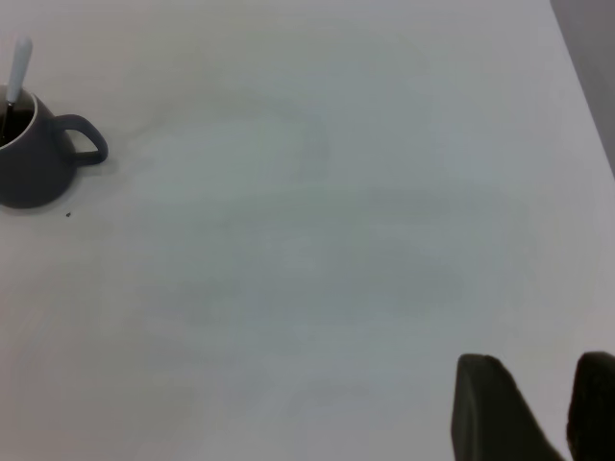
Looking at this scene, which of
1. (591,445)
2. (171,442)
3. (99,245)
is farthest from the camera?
(99,245)

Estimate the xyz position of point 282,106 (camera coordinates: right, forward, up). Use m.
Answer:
(-0.021, 0.629, 0.139)

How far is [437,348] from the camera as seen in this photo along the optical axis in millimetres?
489

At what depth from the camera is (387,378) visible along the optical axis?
47.7 cm

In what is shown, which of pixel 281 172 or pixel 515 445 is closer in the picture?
pixel 515 445

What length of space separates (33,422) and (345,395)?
25.0 cm

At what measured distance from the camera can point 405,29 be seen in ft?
2.232

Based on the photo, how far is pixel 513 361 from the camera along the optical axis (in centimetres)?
48.1

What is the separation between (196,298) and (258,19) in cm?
36.2

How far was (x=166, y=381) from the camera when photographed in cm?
48.2

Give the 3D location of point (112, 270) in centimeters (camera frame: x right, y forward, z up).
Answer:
(-17.3, 53.6, -3.2)

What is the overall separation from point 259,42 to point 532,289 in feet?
1.323

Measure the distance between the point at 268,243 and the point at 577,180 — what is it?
303 mm

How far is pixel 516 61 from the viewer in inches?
25.54

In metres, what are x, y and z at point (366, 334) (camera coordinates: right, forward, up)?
(0.055, 0.496, -0.084)

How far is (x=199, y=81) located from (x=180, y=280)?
0.805 ft

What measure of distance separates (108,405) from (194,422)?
0.237 ft

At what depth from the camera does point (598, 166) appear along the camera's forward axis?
1.886 ft

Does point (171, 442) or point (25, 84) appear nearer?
point (171, 442)

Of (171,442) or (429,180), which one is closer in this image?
(171,442)

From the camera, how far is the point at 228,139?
23.93 inches

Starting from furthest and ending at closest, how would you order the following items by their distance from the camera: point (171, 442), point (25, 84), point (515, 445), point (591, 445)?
point (25, 84) → point (171, 442) → point (591, 445) → point (515, 445)

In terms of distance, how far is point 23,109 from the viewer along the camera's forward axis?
21.94 inches
